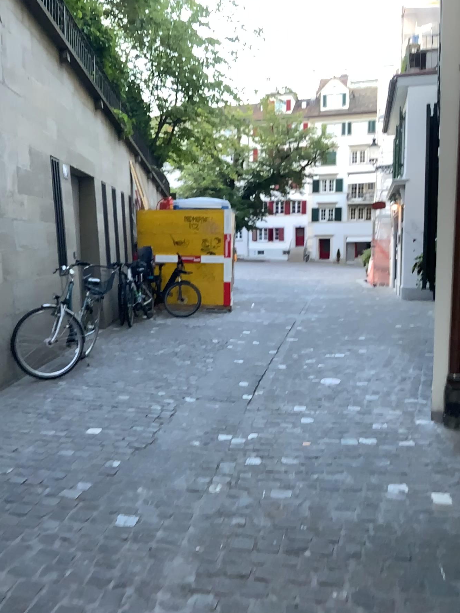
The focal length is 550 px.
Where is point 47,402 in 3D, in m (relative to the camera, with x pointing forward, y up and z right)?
(4.46, -0.77, -1.46)

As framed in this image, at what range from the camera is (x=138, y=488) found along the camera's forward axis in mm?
2962

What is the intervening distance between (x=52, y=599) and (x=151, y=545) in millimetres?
497

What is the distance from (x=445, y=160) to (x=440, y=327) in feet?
3.74

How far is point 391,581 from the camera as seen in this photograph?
84.0 inches

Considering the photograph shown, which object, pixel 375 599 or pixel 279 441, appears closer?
pixel 375 599

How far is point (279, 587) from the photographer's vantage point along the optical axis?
211 centimetres

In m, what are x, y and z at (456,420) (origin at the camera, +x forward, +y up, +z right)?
(3.83, -0.79, 1.56)

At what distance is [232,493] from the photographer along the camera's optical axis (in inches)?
116

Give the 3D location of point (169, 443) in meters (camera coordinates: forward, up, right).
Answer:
(3.66, -0.90, -0.39)

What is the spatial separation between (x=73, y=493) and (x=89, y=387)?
2219 mm

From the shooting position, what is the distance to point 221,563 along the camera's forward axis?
2271mm

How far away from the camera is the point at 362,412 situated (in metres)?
4.26

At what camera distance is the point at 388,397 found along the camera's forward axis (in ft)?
15.2

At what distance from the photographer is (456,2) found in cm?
368

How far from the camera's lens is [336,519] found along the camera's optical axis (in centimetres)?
262

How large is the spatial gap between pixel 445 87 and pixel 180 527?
3259 millimetres

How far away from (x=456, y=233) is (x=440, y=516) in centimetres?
186

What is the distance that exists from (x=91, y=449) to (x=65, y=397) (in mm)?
1271
